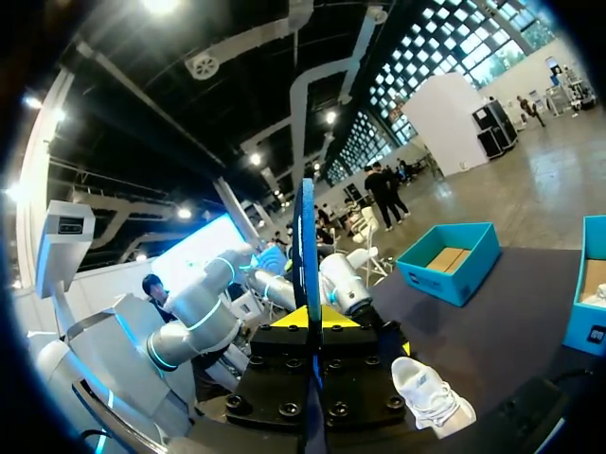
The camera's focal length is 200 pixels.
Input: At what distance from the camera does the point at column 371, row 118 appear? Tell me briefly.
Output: Close to 20.9 ft.
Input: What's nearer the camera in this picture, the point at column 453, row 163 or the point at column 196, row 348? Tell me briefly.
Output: The point at column 196, row 348 sits closer.
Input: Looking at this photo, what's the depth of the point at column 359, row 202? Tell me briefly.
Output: Looks like 22.2 ft.
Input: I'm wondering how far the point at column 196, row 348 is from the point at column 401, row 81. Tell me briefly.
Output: I'd say 23.9 ft.
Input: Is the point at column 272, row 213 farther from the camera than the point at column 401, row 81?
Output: Yes
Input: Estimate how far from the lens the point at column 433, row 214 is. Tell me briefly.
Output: I'd say 11.7 ft.
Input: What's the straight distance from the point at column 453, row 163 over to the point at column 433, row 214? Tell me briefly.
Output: Just about 8.3 ft.
